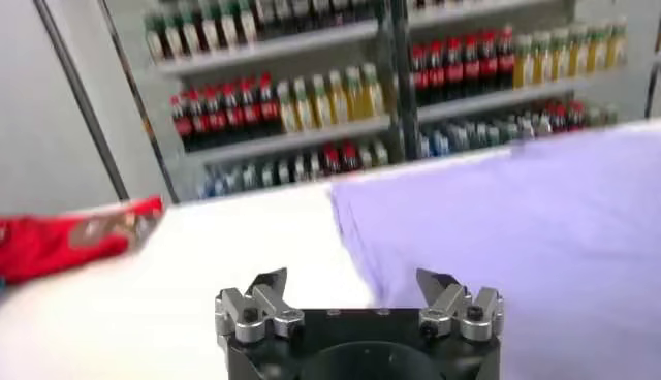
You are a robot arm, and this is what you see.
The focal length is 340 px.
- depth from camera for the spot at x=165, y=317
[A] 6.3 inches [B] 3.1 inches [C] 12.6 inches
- [C] 12.6 inches
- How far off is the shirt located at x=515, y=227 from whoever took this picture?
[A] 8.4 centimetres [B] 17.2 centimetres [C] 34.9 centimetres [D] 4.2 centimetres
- [C] 34.9 centimetres
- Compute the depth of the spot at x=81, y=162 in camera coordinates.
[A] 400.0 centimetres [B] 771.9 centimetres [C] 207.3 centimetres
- [C] 207.3 centimetres
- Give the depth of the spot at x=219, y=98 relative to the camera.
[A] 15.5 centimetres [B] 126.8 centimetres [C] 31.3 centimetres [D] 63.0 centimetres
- [B] 126.8 centimetres
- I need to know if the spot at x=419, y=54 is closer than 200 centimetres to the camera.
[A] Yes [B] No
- [A] Yes
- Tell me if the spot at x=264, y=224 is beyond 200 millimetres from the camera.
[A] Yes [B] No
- [A] Yes
